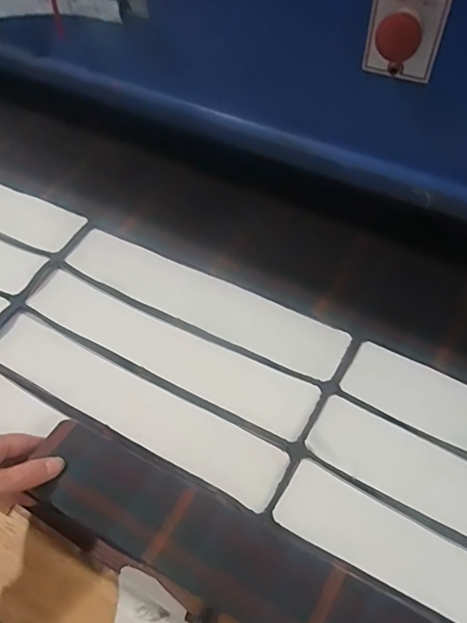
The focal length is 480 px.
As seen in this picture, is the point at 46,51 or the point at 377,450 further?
the point at 46,51

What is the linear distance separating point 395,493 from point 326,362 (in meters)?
0.146

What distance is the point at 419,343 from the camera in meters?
0.519

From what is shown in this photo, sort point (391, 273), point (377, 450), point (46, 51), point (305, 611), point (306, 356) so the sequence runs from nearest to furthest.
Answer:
point (305, 611)
point (377, 450)
point (306, 356)
point (391, 273)
point (46, 51)

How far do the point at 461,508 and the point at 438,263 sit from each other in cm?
27.5

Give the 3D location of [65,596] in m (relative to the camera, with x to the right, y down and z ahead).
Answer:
(-0.161, 0.274, 0.428)

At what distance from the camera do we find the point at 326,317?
0.541m

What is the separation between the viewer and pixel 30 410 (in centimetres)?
50.5

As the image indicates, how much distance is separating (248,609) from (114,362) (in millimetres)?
282

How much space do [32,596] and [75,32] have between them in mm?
653

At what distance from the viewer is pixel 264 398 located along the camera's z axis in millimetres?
494

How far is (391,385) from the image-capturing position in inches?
19.54

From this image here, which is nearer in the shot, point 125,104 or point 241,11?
point 241,11

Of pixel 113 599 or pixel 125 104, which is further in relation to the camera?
pixel 125 104

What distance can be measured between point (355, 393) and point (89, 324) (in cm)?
31.1

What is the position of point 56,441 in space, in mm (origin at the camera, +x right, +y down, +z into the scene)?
(-168, 124, 437)

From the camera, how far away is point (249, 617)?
14.05 inches

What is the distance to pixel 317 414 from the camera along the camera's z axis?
480 mm

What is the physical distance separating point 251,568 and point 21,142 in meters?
0.717

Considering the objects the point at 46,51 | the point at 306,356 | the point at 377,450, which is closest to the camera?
the point at 377,450

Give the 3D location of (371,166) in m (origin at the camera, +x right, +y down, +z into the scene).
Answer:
(0.138, -0.144, 0.504)

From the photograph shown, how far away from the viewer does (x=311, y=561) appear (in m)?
0.376

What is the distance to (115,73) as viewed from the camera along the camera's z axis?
651mm
